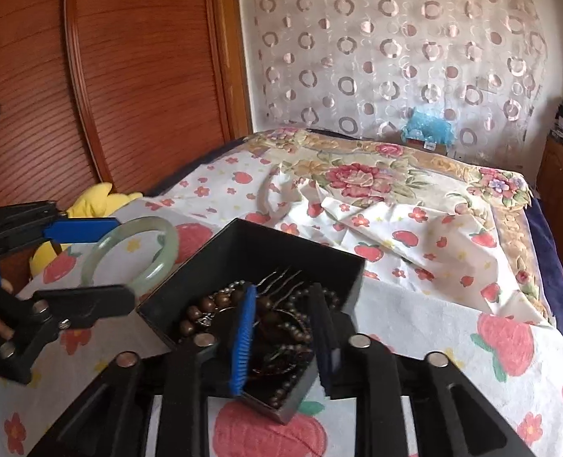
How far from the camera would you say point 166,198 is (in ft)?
2.395

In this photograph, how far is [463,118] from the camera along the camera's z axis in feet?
4.472

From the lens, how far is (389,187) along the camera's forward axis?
35.82 inches

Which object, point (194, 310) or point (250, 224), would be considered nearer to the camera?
point (194, 310)

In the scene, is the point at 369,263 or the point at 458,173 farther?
the point at 458,173

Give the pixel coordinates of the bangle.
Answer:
[157, 268]

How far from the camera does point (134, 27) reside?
24.79 inches

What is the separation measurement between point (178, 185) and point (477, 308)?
915 millimetres

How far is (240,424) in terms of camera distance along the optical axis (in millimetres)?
144

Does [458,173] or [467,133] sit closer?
[458,173]

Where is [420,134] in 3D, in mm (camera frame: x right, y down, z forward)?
(974, -654, 1540)

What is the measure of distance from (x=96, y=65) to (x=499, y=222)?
1.512 m

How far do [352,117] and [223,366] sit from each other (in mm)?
2041

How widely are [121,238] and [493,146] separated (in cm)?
206.2

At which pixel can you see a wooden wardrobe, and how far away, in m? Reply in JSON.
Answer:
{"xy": [115, 49], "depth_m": 0.611}

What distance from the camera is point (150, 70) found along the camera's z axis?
782mm

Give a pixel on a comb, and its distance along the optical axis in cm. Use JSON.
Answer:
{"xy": [279, 276], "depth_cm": 23.5}

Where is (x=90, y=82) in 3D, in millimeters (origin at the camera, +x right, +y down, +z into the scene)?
(-642, -490, 586)

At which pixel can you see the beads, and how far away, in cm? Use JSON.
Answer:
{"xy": [199, 314], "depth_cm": 19.8}

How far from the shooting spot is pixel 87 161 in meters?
0.711

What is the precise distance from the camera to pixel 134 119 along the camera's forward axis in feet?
2.644
